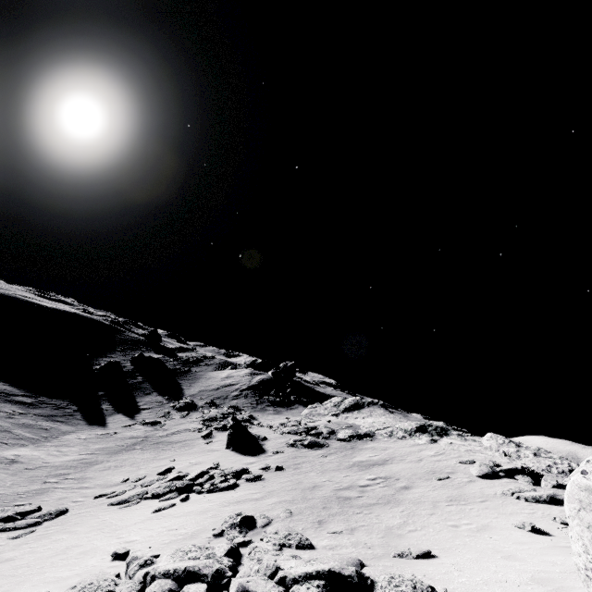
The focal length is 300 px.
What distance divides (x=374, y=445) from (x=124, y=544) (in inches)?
676

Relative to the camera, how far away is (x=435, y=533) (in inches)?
378

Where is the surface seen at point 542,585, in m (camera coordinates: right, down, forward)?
(5.21, 6.13, 6.26)

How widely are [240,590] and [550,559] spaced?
784 cm

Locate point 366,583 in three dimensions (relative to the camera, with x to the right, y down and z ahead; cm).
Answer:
(148, 601, 619)

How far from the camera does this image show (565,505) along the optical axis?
4.23 metres

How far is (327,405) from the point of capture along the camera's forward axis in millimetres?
36250

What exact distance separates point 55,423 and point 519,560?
117ft

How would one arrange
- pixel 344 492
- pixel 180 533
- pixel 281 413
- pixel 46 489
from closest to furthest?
pixel 180 533 < pixel 344 492 < pixel 46 489 < pixel 281 413

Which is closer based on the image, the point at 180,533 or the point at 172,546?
the point at 172,546

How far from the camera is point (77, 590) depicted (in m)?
6.75

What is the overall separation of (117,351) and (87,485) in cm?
4212

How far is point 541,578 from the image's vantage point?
661 cm

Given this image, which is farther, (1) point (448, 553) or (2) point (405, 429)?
(2) point (405, 429)

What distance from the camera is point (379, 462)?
59.3 feet

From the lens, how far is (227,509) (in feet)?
40.2

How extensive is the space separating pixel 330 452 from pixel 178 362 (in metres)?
39.8

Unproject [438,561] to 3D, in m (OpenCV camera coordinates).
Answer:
(3.72, 6.93, 7.71)

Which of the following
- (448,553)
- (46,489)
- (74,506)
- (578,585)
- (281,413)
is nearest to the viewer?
(578,585)

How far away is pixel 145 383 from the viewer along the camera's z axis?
4253 cm

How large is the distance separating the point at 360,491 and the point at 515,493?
6.32 metres

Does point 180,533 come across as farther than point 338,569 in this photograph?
Yes

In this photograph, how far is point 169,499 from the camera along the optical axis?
14.5m
